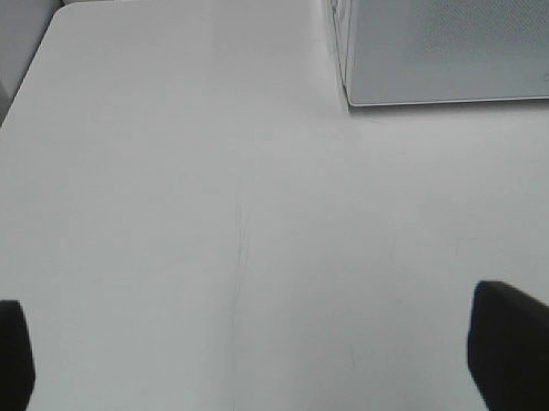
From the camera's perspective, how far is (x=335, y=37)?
63.4 cm

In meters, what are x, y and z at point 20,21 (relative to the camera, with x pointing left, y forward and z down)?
(0.293, 0.623, -0.213)

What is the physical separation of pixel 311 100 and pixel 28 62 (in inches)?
13.39

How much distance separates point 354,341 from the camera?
393 millimetres

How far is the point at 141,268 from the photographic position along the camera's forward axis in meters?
0.441

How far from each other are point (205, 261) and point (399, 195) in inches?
6.95

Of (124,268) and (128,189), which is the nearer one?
(124,268)

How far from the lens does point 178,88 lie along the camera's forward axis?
0.591m

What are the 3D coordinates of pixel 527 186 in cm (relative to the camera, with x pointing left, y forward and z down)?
(-21.4, 47.7, -1.6)

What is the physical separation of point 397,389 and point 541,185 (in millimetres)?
227

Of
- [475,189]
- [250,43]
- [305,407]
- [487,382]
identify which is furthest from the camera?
[250,43]

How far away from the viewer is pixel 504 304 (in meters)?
0.109

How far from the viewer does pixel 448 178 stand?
1.597 feet

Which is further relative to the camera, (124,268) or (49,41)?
(49,41)

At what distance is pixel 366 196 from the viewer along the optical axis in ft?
1.572

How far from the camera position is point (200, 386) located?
1.235 ft

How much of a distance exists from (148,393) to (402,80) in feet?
1.135

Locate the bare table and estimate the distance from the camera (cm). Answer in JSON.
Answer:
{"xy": [178, 176], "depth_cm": 50.6}
